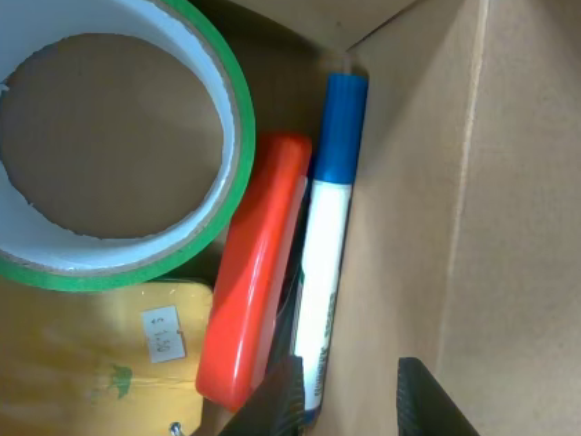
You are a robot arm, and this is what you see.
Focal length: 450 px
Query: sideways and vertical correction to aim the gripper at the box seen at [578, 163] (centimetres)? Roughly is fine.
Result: right: 6 cm, up: 4 cm
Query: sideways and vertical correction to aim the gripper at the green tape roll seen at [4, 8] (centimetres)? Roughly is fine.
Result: left: 9 cm, up: 7 cm
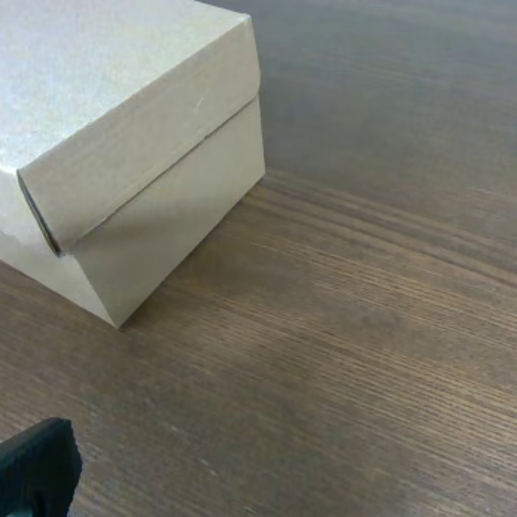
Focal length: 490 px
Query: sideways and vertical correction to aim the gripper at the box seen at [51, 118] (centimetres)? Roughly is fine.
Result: left: 9 cm, up: 5 cm
